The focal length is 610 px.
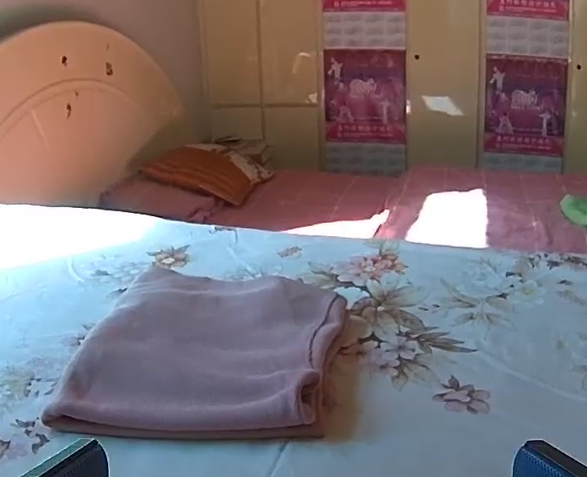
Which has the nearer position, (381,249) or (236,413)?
(236,413)

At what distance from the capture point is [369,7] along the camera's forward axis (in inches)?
105.60

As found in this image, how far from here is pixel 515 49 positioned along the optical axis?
259.0cm

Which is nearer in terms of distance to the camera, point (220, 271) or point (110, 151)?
point (220, 271)

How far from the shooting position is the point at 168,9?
2554 mm

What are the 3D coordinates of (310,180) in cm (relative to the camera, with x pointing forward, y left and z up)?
(243.4, -6.4, 22.9)

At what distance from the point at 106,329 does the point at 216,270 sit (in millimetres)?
251

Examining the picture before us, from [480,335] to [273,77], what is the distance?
2446 mm

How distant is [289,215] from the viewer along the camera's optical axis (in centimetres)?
201.5

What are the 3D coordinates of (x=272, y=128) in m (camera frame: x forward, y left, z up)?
(2.981, 0.105, 0.536)

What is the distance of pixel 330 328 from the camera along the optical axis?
0.611 metres

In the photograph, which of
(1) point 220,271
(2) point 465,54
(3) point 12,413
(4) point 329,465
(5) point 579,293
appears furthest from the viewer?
(2) point 465,54

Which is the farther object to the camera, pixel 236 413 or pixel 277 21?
pixel 277 21

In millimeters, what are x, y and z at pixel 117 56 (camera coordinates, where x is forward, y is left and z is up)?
(2102, 630, 661)

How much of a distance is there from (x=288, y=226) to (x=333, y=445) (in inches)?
57.15

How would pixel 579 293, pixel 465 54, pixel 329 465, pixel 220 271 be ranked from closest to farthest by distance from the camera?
1. pixel 329 465
2. pixel 579 293
3. pixel 220 271
4. pixel 465 54

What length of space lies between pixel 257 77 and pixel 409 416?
2591 mm

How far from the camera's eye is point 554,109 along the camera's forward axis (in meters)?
2.630

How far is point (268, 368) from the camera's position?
54.3 cm

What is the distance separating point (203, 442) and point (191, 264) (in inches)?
15.19

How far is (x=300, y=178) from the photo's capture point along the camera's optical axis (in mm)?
2442

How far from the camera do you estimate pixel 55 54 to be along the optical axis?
1757mm

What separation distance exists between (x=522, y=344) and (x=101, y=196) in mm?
1742
